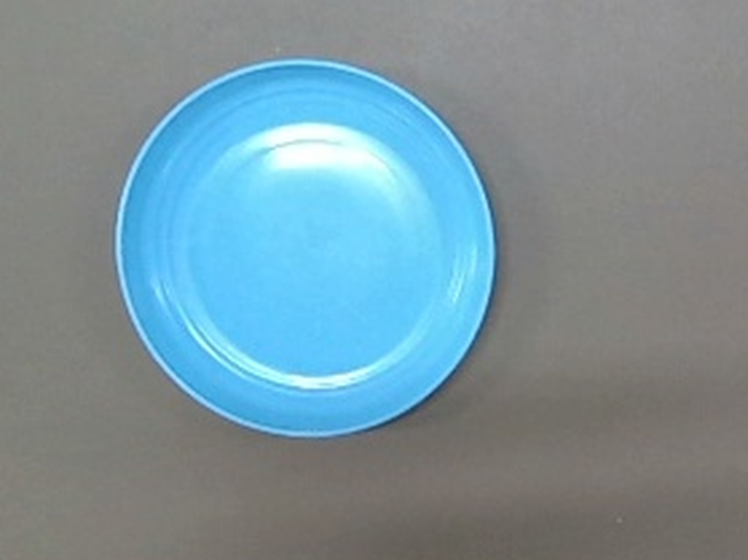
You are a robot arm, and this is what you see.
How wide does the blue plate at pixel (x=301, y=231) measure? Approx. 0.199 m
